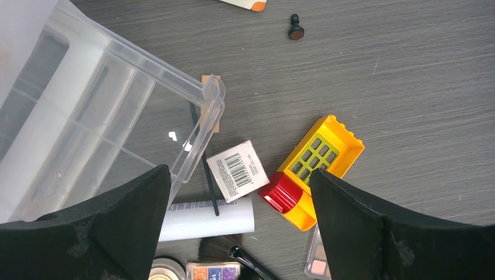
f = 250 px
Q: During a right-to-left gripper sweep in the camera's view, is the nude palette at (320, 268) reached after or before the gripper's present spot?
A: Before
Q: Which side of the nude palette at (320, 268), right or left, should a spoon go if it must sit between the nude palette at (320, 268) and the black brush handle at (237, 254) in the picture?
A: Left
